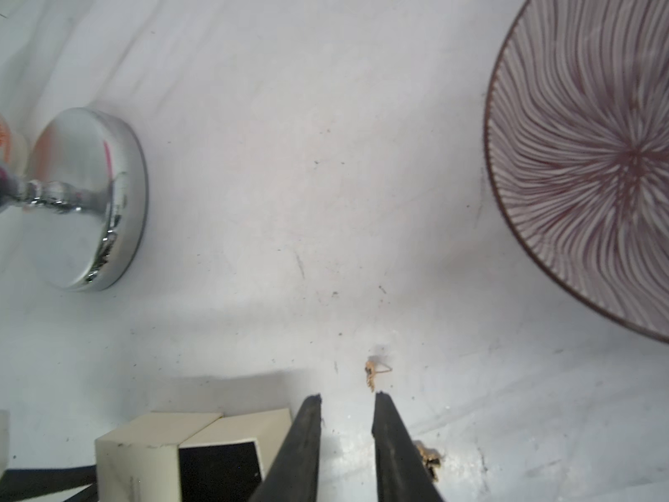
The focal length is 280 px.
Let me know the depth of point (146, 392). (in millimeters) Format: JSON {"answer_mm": 230}
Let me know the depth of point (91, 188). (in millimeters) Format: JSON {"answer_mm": 234}
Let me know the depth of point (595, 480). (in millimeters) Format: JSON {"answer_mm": 112}
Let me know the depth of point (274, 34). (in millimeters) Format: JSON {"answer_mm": 190}
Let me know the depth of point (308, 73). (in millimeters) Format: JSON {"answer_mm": 178}
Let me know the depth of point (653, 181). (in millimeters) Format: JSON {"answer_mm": 100}
